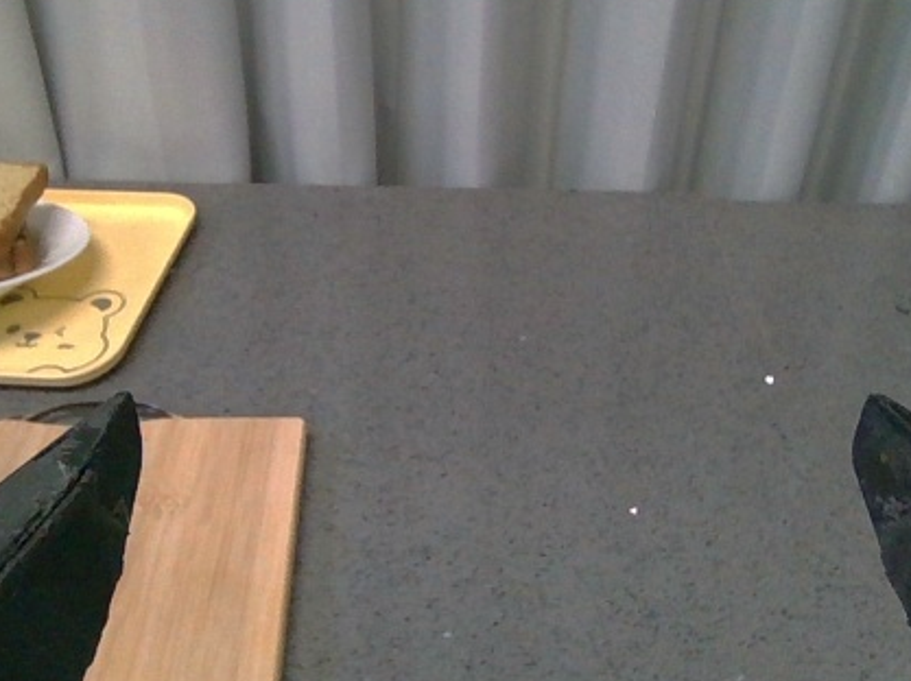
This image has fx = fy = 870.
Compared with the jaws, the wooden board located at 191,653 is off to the left.
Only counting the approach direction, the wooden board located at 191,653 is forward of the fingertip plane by 6 in.
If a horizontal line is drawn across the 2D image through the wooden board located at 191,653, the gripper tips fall above it.
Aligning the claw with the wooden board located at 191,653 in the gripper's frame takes 4 in left and 10 in down.
